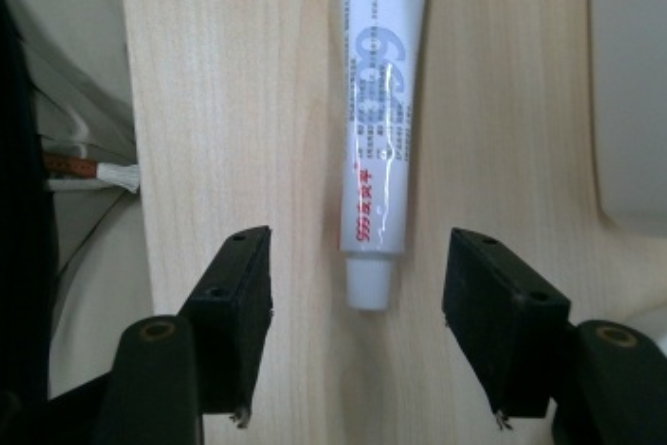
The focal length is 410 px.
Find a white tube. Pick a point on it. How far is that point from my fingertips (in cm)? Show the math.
Where the fingertips would meet: at (350, 251), depth: about 11.2 cm
White tube: at (381, 21), depth: about 13.1 cm
Ahead = object depth - fingertip depth = 13.1 - 11.2 = 1.9 cm
Right of the fingertips: about 1.2 cm
Down from the fingertips: about -7.2 cm
Straight-line distance = sqrt(ahead^2 + right^2 + down^2) = sqrt(1.9^2 + 1.2^2 + (-7.2)^2) = 7.5 cm
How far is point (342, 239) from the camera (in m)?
0.131
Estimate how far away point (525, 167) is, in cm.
14.2
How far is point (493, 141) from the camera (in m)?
0.143
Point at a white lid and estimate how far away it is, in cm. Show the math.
Position in the image: (366, 269)
Edges: (369, 258), (369, 309)
Size in the image = 309 - 258 = 51 px
True size: about 1.6 cm
Distance = focal length * true size / size in the image = 410 * 1.6 / 51 = 12.9 cm
